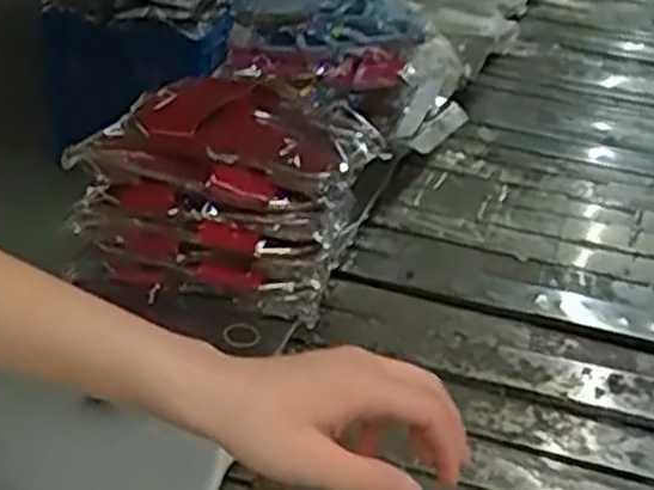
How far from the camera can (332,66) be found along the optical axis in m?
1.19

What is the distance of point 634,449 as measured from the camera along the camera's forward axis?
2.552 feet

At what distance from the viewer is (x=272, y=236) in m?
0.83

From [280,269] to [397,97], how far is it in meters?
0.44

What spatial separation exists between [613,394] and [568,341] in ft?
0.32

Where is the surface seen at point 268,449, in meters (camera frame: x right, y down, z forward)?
(-0.027, 0.095, 0.410)

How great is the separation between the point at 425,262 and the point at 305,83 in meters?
0.30

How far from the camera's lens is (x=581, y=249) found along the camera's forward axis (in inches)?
42.66

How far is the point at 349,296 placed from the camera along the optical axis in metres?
0.97

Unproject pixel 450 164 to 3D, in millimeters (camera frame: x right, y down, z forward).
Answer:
(179, -117, 1285)

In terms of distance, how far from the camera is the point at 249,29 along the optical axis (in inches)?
45.79

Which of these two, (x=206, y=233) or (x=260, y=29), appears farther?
(x=260, y=29)

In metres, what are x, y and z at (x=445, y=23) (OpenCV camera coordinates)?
(0.226, -0.423, 1.683)

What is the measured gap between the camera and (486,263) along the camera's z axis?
1085 millimetres

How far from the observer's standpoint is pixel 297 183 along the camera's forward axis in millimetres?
826

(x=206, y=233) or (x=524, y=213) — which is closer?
(x=206, y=233)

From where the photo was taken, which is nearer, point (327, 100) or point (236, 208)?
point (236, 208)

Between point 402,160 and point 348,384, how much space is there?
85.5cm

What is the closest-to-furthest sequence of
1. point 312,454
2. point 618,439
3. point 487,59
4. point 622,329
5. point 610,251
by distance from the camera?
point 312,454 → point 618,439 → point 622,329 → point 610,251 → point 487,59

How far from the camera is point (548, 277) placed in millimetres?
1023

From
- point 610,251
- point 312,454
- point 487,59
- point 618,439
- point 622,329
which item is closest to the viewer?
point 312,454

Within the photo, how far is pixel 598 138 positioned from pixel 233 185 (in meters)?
0.94

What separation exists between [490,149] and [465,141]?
0.06 m
